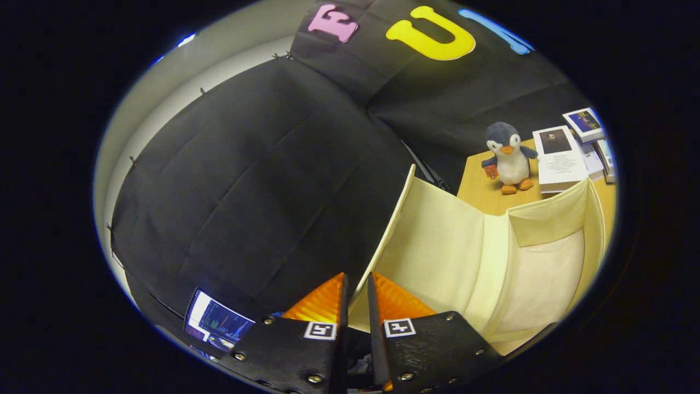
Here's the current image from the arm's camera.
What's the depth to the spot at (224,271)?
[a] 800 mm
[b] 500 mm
b
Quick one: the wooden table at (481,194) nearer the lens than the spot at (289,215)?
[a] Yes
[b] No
a
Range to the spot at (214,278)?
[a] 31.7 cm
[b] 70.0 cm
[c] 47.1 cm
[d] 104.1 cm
c
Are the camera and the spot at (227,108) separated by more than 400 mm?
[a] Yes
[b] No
a
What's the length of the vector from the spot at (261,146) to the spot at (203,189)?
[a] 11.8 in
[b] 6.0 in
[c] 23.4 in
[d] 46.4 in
a
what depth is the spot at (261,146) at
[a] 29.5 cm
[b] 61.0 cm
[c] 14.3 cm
b
